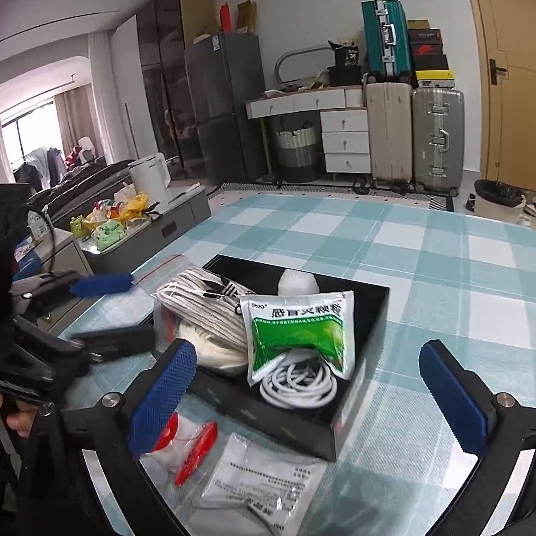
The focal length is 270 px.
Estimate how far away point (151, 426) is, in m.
0.065
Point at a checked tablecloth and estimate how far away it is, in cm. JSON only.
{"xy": [473, 270], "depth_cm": 31.6}
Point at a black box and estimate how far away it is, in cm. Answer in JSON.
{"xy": [340, 421], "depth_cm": 13.2}
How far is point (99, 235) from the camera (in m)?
0.733
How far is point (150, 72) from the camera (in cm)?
201.6
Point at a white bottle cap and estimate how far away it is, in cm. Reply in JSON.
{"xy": [299, 282], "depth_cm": 20.7}
